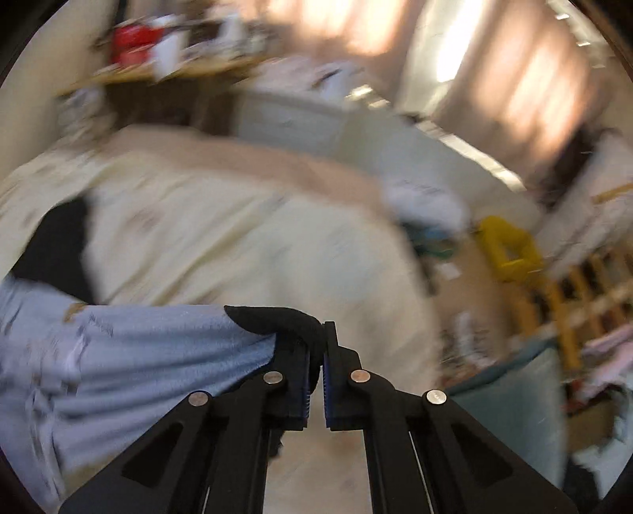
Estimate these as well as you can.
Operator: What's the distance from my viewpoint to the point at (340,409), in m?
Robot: Looks like 0.060 m.
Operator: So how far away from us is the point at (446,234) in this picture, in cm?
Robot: Around 129.3 cm.
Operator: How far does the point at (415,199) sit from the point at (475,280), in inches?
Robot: 23.7 in
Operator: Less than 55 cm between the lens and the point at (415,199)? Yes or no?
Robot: No
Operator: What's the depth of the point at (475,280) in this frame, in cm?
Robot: 121.6 cm or so.
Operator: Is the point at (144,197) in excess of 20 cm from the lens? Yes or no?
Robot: Yes
